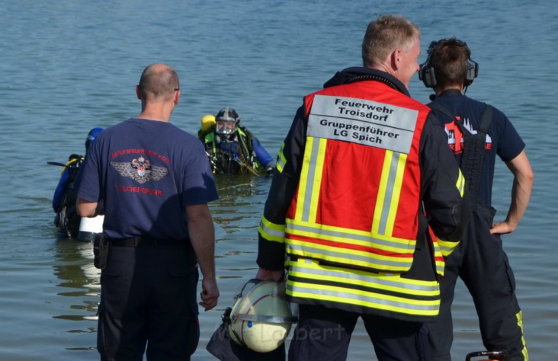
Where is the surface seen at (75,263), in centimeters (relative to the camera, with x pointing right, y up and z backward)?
(-173, -71, -1503)

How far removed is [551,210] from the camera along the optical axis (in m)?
18.9

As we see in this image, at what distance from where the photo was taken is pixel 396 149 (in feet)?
21.3

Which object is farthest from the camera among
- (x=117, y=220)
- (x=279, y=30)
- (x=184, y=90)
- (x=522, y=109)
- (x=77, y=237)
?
(x=279, y=30)

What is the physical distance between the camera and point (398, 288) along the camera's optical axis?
663cm

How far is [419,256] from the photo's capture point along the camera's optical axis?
6.72 m

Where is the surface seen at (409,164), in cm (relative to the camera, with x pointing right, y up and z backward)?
(48, 6, -649)

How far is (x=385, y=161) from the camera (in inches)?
256

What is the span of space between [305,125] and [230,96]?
2906 cm

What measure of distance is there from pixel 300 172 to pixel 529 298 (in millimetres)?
6966

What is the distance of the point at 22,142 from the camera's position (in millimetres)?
27094

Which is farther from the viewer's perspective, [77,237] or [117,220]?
[77,237]

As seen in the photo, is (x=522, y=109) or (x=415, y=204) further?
(x=522, y=109)

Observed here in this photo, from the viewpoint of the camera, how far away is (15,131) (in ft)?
94.1

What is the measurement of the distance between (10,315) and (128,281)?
4.65m

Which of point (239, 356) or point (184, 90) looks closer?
point (239, 356)

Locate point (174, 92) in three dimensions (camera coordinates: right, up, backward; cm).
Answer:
(-47, 40, -795)

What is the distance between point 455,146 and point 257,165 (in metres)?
15.4

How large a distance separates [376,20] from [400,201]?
0.75m

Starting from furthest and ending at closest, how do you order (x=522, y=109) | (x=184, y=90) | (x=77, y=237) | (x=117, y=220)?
(x=184, y=90), (x=522, y=109), (x=77, y=237), (x=117, y=220)

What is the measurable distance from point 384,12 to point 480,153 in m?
56.9

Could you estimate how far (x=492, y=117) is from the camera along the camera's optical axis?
26.8 feet

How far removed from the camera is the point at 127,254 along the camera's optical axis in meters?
7.79
